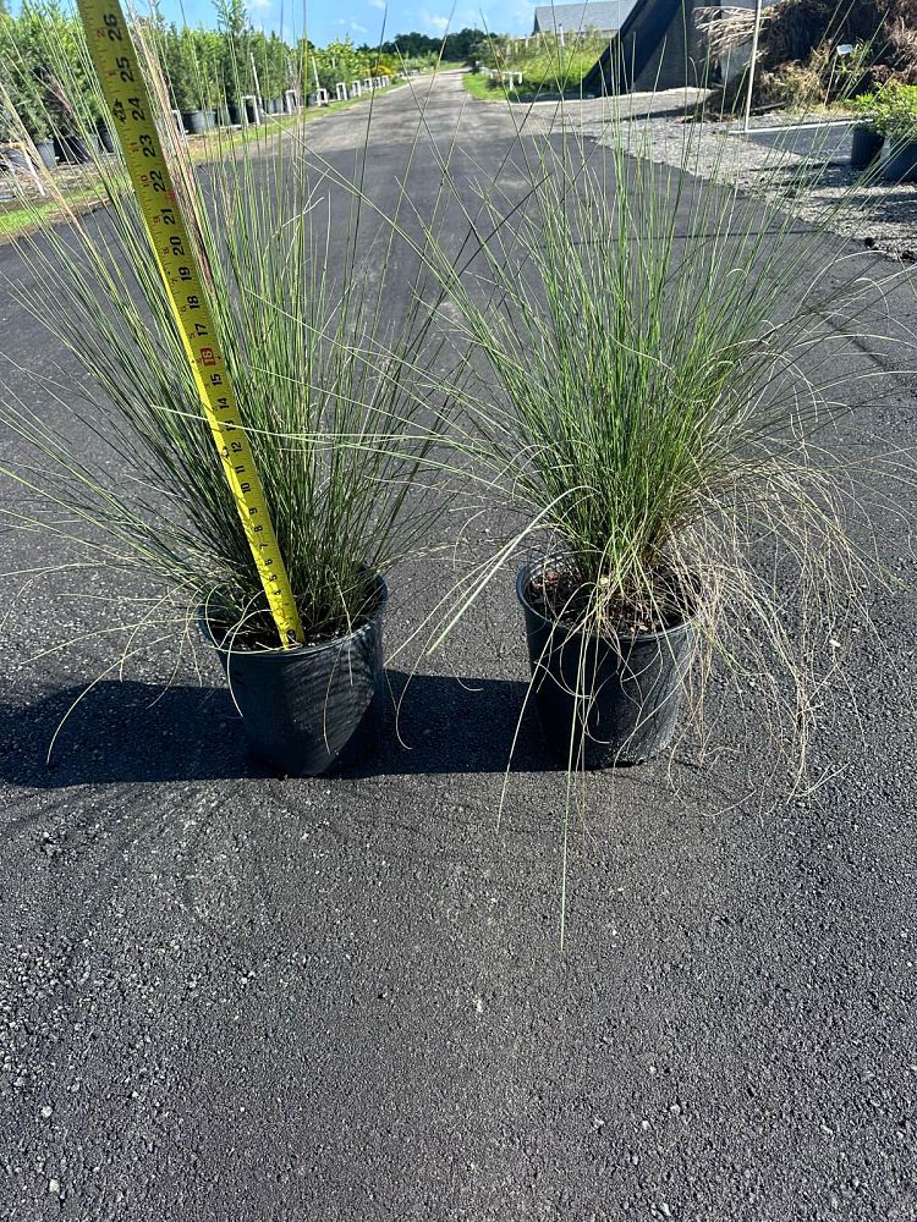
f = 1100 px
Measure the width of the black plastic nursery pot at (604, 686) from the image. (in inches) Leave out the unit. -> 6.9
The black plastic pot rim at (297, 647) is how far from the camera? (in inches) Leave out the unit. -> 40.2
How far does the camera sit from the smaller grass plant in black pot at (655, 438)? (in inches) Leave out the unit. -> 37.2
